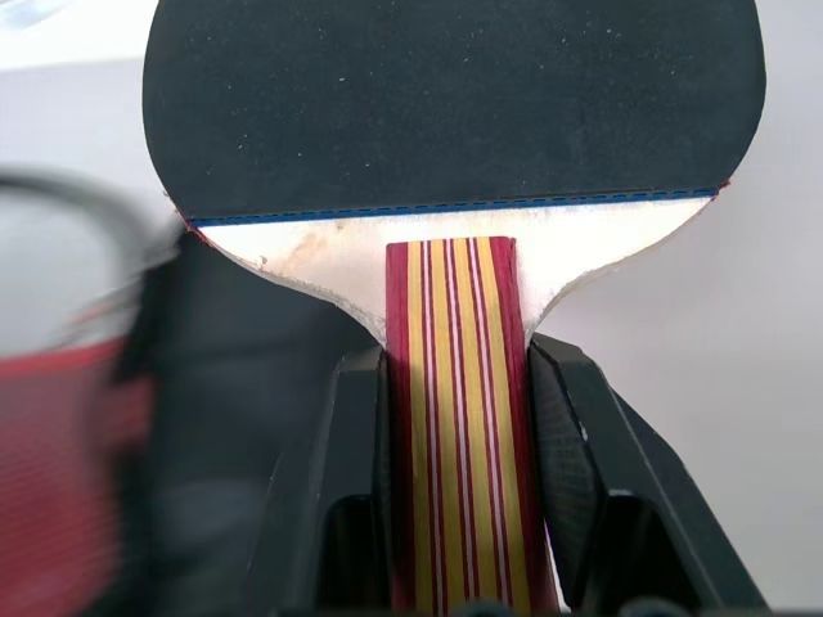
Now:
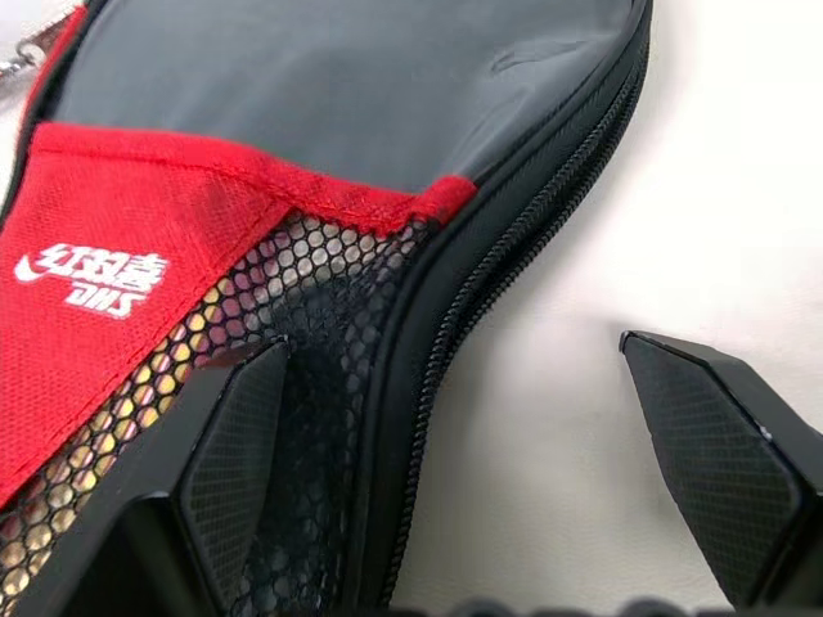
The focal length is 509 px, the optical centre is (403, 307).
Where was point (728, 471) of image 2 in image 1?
on the gripper
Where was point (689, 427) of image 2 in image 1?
on the gripper
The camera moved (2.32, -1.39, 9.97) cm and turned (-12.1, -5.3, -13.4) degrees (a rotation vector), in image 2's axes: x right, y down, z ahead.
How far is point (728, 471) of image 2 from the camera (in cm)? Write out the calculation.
In image 1: it moves with the camera, so can't triangulate
Depth ≈ 7.1 cm
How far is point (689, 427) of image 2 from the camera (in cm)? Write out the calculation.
In image 1: it moves with the camera, so can't triangulate
Depth ≈ 8.0 cm
